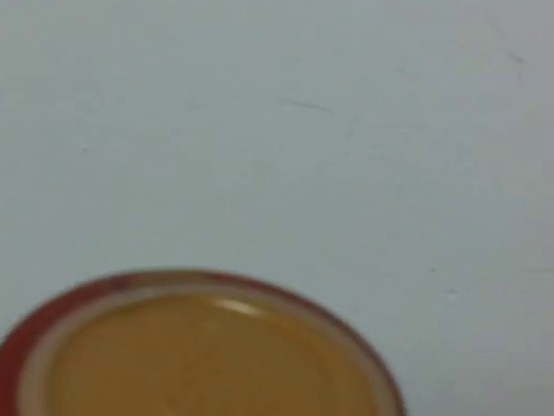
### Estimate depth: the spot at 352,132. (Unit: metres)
It's about 0.281 metres away.

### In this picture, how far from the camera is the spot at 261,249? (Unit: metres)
About 0.306 metres from the camera.

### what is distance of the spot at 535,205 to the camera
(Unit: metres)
Estimated at 0.284 metres.

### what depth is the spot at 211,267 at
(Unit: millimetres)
It's 319 millimetres away.

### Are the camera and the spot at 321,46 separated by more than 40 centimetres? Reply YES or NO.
NO

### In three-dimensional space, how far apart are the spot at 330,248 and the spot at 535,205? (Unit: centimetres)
~5.9 centimetres

